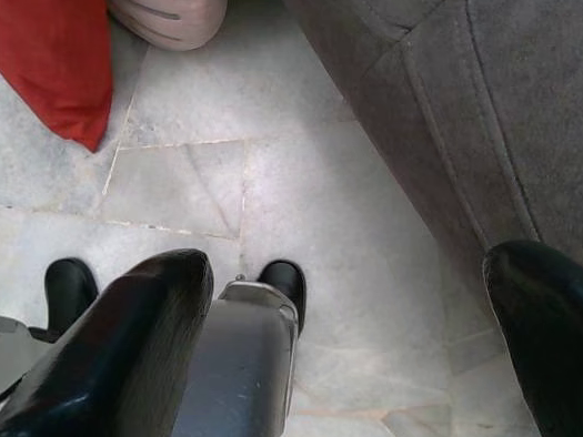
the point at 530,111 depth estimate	21.0 centimeters
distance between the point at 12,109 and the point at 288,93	40.0 centimeters
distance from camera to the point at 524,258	8.4 centimeters
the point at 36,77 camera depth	52.7 centimeters
